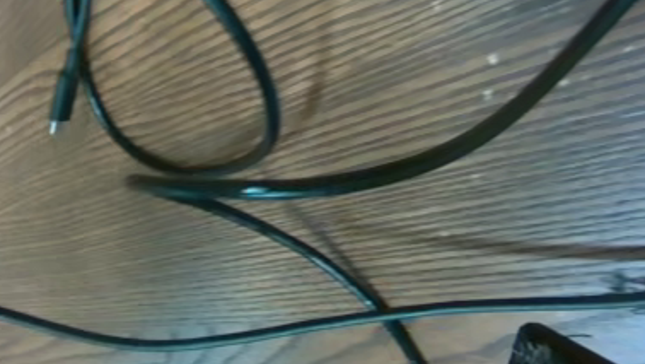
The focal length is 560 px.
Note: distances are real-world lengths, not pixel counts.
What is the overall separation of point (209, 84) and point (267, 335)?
12.1cm

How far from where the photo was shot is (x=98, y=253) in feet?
1.013

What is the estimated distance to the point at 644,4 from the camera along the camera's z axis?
149 mm

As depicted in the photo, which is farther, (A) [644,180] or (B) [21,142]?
(B) [21,142]

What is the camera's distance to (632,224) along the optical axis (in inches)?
6.76

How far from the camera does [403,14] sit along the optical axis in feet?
0.580

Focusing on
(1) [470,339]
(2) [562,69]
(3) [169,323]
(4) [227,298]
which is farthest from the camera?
(3) [169,323]

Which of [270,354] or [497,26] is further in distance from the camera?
[270,354]

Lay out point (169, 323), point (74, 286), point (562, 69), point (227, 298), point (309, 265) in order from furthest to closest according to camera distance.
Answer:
point (74, 286)
point (169, 323)
point (227, 298)
point (309, 265)
point (562, 69)

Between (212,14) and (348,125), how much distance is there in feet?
0.227

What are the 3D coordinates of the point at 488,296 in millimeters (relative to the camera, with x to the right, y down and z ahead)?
(56, 39, 201)

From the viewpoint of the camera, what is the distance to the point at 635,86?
157 millimetres

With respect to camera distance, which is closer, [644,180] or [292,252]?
[644,180]

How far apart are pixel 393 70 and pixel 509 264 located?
0.074 meters

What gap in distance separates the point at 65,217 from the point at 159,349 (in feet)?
0.310

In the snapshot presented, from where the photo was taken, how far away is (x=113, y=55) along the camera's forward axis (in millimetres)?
243

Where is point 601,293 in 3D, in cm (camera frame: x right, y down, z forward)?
(8.3, 3.3, 18.3)

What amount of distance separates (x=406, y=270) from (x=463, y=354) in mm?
36

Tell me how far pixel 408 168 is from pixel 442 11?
0.054 meters

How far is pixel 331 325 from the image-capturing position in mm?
239

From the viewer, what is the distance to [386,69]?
186 mm

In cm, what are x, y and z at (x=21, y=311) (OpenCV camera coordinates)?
(-22.3, 9.7, 38.8)

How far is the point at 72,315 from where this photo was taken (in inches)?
13.82
